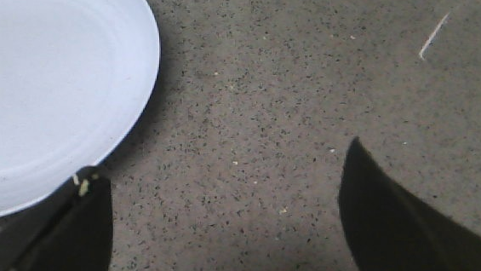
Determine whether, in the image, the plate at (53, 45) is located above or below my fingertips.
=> In the image, the plate at (53, 45) is above the fingertips.
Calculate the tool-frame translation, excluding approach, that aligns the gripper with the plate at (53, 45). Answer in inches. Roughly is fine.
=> You'd move 5 inches left and 1 inch down.
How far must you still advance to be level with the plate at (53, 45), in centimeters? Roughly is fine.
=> I'd say 22 centimeters.
